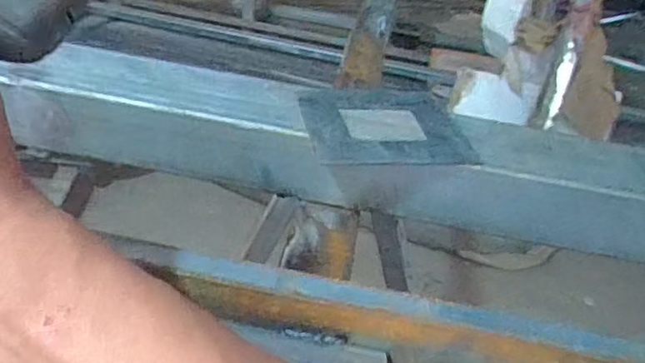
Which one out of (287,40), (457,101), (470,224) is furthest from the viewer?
(287,40)

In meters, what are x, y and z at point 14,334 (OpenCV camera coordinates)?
(-0.098, 0.049, 0.189)

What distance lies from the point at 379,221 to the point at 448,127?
8.9 centimetres

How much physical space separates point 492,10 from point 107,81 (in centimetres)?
163.6

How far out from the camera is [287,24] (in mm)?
2835

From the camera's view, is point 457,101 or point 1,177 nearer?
point 1,177

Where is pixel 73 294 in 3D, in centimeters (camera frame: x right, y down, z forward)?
(-8.1, 3.7, 19.3)

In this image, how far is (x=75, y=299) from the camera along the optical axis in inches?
7.59

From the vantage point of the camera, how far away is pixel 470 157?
0.42 meters

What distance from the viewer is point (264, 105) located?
453 millimetres

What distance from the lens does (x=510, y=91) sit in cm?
179.3

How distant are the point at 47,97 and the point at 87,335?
0.31m

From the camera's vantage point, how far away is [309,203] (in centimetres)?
45.8

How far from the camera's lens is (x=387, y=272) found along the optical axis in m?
0.47

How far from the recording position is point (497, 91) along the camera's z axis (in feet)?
6.04

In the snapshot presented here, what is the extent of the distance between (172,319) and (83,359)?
1.20 inches

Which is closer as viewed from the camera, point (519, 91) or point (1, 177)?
point (1, 177)

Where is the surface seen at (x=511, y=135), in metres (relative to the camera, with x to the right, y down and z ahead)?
(0.142, -0.035, 0.448)

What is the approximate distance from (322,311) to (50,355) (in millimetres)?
132

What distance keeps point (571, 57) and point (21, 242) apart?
160.0 cm

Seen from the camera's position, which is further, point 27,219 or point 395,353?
point 395,353

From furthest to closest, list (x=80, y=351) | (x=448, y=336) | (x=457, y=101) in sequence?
(x=457, y=101), (x=448, y=336), (x=80, y=351)

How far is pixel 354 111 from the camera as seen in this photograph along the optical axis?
0.46 metres
